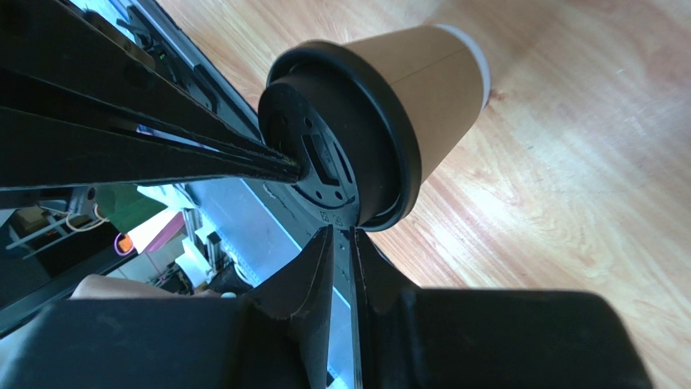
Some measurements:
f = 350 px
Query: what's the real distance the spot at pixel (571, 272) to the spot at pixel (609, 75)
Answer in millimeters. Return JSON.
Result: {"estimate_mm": 120}
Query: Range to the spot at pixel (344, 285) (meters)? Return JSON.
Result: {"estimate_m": 0.458}
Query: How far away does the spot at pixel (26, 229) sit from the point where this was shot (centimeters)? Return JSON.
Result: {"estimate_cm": 398.4}
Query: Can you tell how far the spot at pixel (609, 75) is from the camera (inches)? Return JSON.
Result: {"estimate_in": 5.7}
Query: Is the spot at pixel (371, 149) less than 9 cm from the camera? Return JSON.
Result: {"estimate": false}
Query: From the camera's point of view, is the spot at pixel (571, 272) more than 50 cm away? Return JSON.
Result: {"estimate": false}
